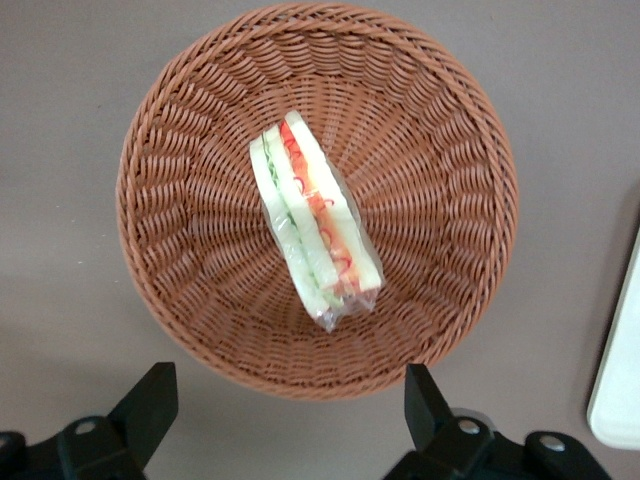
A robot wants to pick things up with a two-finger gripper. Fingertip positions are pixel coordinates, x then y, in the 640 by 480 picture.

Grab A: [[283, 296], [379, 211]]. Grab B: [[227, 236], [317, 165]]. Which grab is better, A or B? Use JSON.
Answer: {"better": "A", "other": "finger_hits_object"}

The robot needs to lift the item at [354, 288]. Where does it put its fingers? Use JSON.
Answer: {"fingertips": [[260, 244], [357, 178]]}

